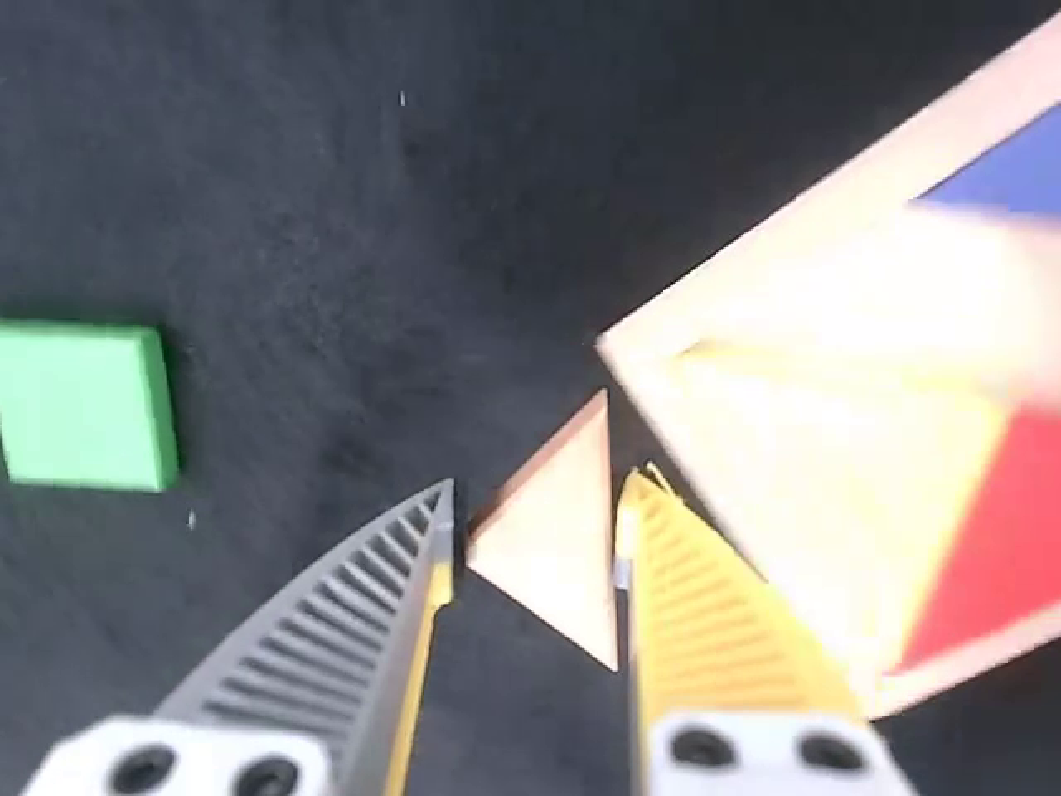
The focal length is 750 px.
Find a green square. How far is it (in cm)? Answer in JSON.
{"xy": [83, 407], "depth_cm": 15.7}
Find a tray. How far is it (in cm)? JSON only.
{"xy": [796, 218], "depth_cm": 14.5}
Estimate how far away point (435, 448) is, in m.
0.167
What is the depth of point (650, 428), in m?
0.165
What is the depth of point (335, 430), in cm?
16.6
